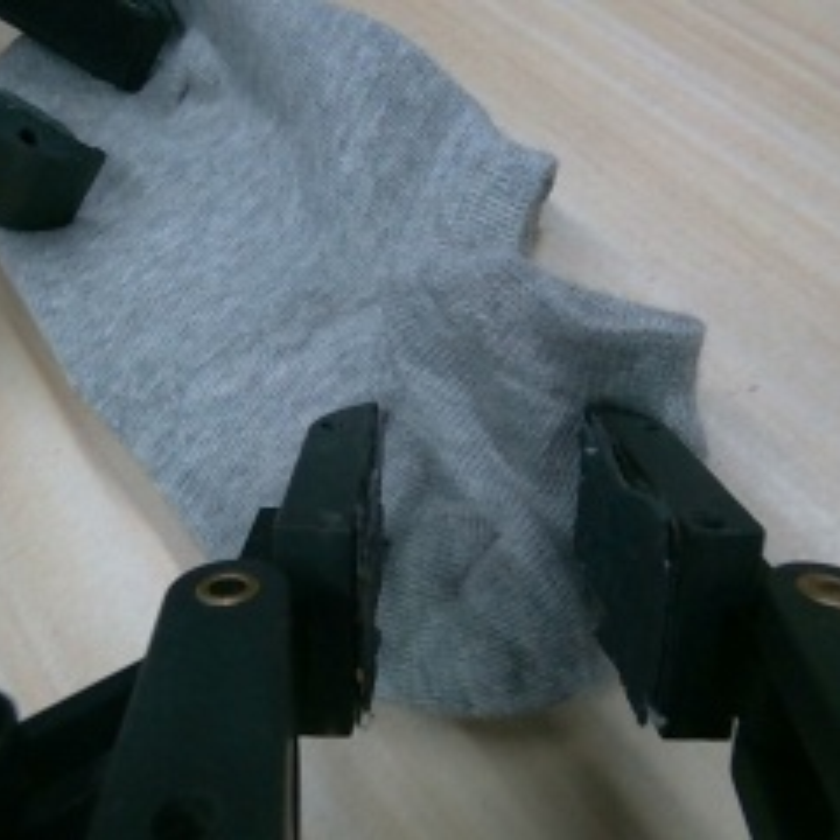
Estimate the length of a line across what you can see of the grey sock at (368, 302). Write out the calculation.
Actual size ~ 6.9 cm
Edge pixels: (166, 488), (533, 152)
Size in the image = sqrt((533 - 166)**2 + (488 - 152)**2) = 498 px
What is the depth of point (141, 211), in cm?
14.2
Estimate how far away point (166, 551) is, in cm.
12.3
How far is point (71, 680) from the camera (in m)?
0.118
